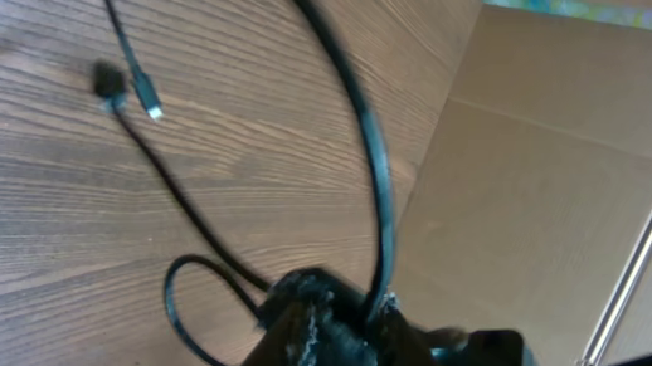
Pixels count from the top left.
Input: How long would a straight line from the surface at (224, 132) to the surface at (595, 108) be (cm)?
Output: I get 68.3 centimetres.
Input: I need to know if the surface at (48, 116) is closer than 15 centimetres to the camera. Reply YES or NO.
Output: NO
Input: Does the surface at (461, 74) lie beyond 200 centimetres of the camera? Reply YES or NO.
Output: NO
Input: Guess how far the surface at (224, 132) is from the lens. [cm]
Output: It's roughly 43.4 centimetres from the lens.
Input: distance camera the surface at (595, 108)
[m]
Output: About 0.730 metres.
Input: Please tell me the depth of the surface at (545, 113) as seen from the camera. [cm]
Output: Looks like 77.6 centimetres.
